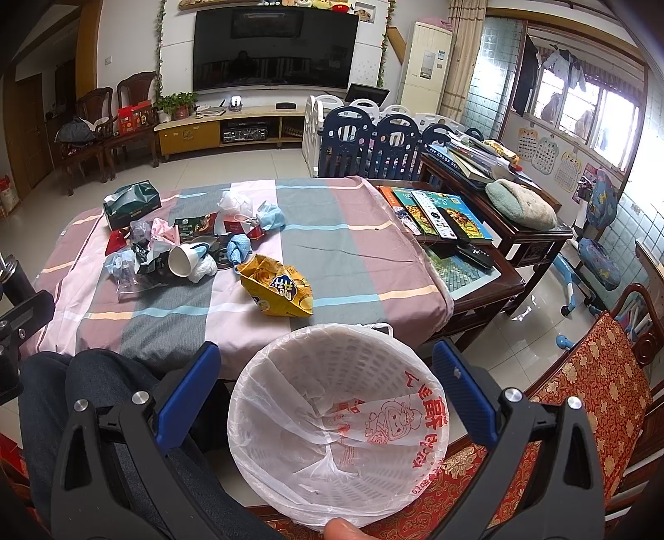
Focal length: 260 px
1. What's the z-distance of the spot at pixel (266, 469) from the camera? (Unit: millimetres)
253 mm
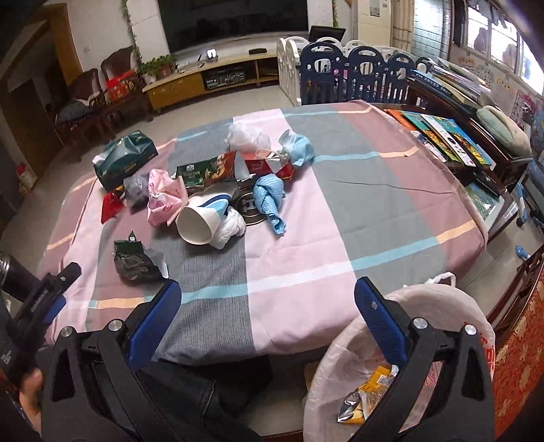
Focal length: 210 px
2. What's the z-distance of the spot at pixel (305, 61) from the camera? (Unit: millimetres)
1136 mm
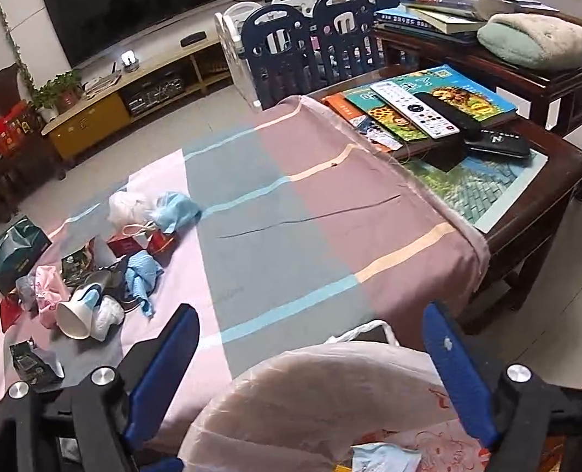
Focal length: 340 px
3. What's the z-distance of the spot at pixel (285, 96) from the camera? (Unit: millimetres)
1651 mm
